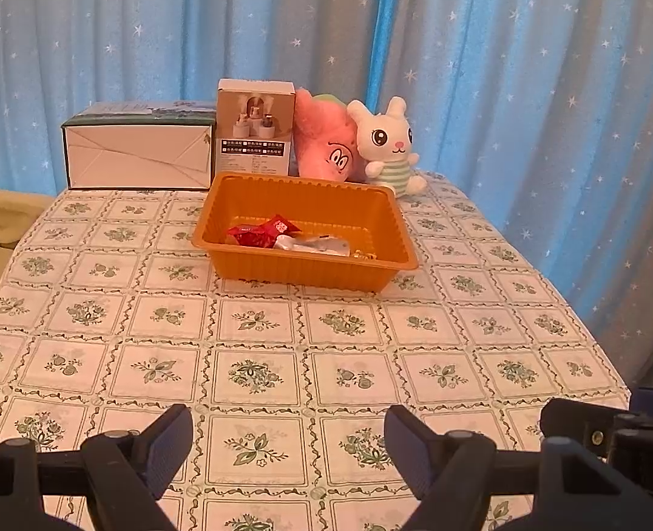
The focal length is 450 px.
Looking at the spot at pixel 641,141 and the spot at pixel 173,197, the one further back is the spot at pixel 641,141.
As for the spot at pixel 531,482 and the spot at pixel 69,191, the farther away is the spot at pixel 69,191.
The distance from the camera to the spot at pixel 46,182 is 1202 mm.
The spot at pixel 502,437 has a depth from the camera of 410 mm.
